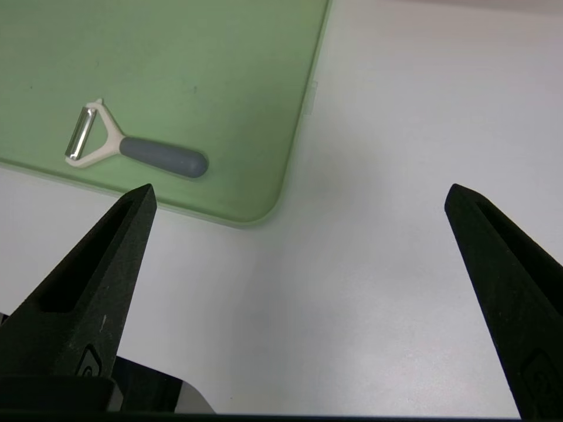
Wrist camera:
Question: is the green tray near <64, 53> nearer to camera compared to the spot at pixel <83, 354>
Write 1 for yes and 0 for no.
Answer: 0

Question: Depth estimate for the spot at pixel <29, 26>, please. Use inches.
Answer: Roughly 15.6 in.

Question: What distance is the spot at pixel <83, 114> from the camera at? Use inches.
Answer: Roughly 14.6 in.

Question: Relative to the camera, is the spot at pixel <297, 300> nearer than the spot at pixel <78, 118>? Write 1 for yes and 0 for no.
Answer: 1

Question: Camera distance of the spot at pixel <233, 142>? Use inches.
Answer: Roughly 13.6 in.

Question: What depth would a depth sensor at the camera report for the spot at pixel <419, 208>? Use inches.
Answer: Roughly 12.4 in.

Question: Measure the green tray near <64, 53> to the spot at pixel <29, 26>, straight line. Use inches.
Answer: Roughly 2.3 in.

